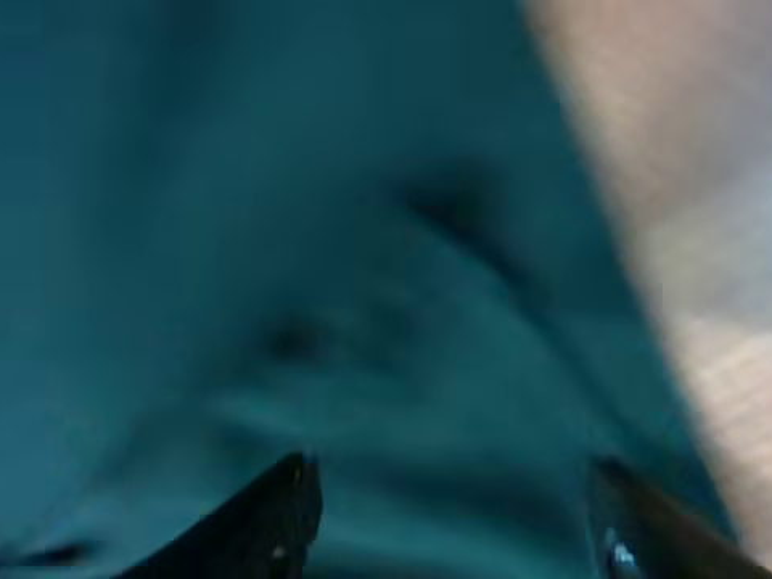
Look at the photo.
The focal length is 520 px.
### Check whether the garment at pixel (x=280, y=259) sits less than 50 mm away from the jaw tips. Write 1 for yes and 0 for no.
0

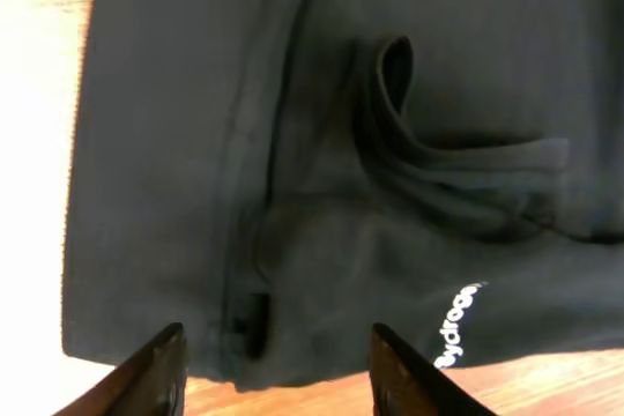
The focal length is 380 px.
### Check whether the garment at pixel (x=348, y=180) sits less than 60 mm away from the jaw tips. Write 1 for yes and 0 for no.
0

